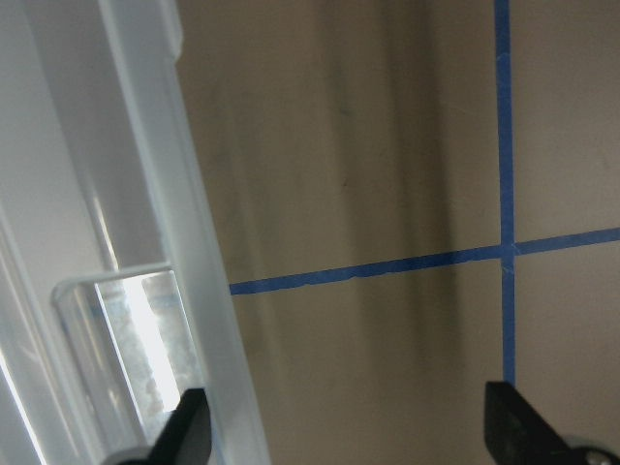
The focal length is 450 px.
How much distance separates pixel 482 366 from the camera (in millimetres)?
363

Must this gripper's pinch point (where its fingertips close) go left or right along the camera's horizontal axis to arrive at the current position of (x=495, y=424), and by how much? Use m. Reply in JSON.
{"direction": "right", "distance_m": 0.044}

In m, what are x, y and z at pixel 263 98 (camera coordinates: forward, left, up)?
(0.298, 0.032, 0.089)

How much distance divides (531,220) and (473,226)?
4.3cm

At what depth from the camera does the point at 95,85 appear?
0.29 meters

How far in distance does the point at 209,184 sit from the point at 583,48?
268 millimetres

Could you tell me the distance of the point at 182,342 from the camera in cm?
34.1

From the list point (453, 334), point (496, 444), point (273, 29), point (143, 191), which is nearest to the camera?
point (496, 444)

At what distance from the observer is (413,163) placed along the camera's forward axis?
1.032ft

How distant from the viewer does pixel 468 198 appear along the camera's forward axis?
0.32 meters

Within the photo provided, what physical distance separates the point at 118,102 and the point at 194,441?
0.24 meters

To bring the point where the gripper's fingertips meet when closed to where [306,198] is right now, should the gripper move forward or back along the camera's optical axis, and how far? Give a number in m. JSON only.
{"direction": "forward", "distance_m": 0.158}

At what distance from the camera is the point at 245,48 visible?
0.949ft

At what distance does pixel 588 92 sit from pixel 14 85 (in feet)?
1.25

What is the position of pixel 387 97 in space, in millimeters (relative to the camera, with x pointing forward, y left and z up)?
(302, -50, 91)

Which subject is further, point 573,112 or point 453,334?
point 453,334

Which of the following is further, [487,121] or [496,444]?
[487,121]

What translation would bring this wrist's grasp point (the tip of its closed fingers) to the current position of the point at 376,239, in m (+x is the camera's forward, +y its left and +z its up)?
(0.169, -0.035, 0.052)

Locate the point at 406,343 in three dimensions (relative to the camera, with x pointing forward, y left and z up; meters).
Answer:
(0.353, -0.074, -0.087)

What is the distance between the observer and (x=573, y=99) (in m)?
0.31

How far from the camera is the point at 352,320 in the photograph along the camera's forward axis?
1.134 feet

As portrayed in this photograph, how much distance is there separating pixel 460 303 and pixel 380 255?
2.97 inches

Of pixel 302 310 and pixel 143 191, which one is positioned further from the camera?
pixel 302 310

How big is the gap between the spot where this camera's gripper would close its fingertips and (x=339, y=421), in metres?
0.23

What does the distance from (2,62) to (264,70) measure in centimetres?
16.4

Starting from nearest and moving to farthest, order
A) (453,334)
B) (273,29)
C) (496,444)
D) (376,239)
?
(496,444) < (273,29) < (376,239) < (453,334)

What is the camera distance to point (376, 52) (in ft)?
0.96
